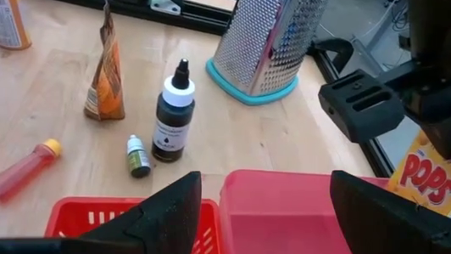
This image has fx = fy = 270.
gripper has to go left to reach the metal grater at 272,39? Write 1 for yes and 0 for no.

0

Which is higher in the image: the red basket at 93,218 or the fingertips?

The fingertips.

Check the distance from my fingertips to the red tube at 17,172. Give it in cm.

23.2 centimeters.

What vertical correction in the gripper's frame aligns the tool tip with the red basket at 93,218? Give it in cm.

Down by 7.1 centimeters.

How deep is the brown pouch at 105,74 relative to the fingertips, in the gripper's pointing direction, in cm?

17.2 centimeters.

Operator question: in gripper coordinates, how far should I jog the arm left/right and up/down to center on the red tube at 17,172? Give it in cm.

Left by 19.8 centimeters and down by 5.4 centimeters.

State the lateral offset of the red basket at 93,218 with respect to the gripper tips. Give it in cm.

Left by 11.7 centimeters.

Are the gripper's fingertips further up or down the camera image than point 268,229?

Up.

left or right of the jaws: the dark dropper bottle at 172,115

Left.

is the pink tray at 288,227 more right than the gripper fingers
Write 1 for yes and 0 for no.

1

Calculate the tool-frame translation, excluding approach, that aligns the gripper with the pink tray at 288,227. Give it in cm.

Right by 4.2 centimeters and down by 13.7 centimeters.

